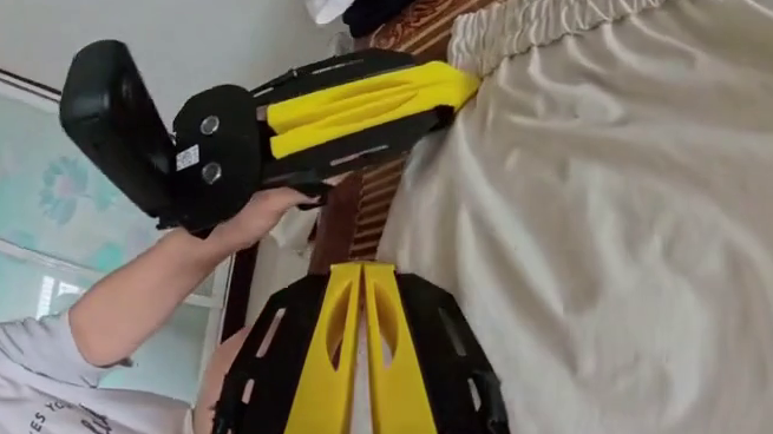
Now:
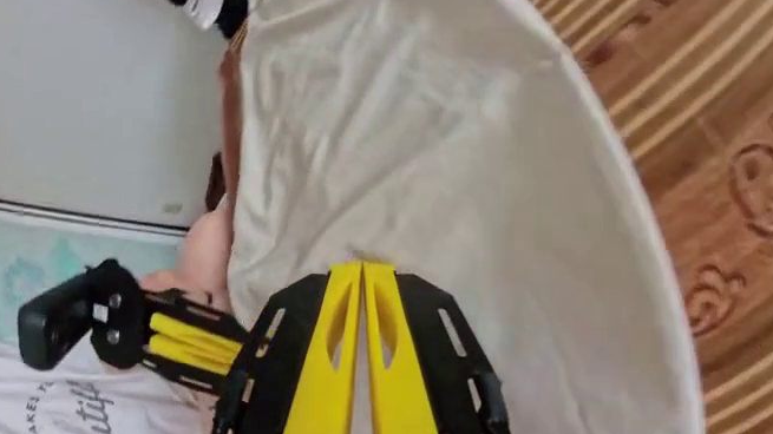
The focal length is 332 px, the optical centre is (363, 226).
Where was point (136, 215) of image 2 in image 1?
hidden
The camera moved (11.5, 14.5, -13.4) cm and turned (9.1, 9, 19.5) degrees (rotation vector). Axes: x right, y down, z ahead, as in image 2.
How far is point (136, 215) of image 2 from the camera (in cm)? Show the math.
In image 1: hidden, so can't triangulate
Estimated depth: about 130.3 cm
